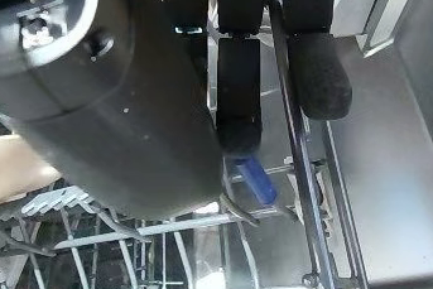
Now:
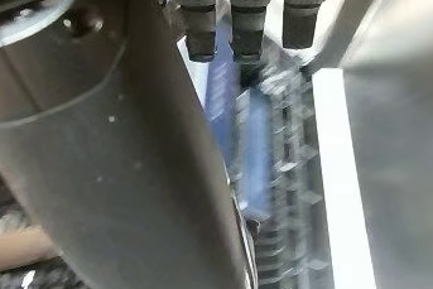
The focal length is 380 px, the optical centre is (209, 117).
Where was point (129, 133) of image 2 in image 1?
on the gripper
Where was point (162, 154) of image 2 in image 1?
on the gripper
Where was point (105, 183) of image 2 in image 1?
on the gripper
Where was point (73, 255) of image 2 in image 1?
on the gripper
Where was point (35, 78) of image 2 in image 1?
on the gripper
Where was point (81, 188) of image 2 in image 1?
on the gripper
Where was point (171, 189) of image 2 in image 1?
on the gripper
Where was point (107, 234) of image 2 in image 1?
on the gripper
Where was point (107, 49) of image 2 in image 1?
on the gripper
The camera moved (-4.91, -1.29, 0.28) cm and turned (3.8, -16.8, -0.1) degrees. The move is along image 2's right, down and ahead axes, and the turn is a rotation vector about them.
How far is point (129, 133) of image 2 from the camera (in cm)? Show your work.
In image 1: it moves with the camera, so can't triangulate
Estimated depth ≈ 6.5 cm
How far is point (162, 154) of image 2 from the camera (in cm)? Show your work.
In image 1: it moves with the camera, so can't triangulate
Estimated depth ≈ 7.1 cm
